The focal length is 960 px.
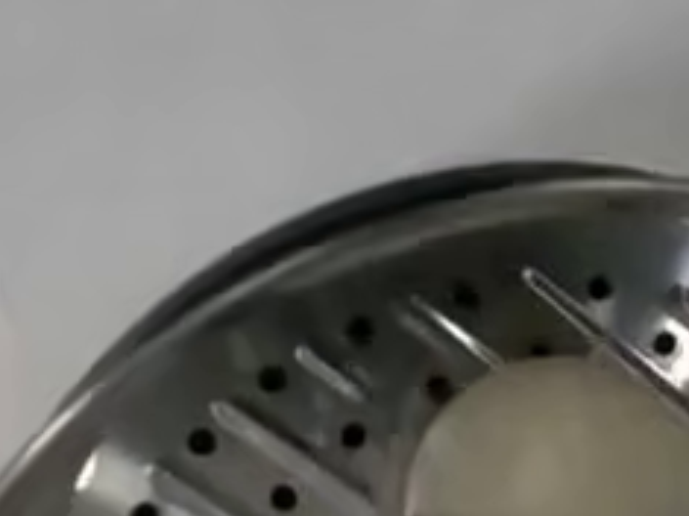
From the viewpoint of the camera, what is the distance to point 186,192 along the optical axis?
1.270ft

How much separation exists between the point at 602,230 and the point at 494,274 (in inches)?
1.27

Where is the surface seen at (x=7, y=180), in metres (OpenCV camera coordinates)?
(-0.120, -0.027, 0.382)

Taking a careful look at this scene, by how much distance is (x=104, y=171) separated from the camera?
15.13 inches

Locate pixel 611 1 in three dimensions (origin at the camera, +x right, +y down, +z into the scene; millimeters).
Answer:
(112, -107, 394)

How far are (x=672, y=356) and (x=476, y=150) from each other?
159 millimetres

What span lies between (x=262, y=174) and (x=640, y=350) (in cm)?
18.2

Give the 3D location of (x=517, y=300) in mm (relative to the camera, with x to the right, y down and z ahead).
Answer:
(48, 12, 259)

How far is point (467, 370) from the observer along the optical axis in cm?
25.9

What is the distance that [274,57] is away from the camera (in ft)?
1.27

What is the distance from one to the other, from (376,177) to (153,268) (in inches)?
3.65

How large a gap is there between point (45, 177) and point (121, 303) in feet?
0.17

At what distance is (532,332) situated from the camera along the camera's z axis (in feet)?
0.85

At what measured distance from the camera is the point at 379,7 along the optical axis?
388 mm

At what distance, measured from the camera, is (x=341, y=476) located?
26.2 cm

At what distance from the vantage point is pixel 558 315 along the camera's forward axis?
10.17 inches

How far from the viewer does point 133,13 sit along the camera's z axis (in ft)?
1.25
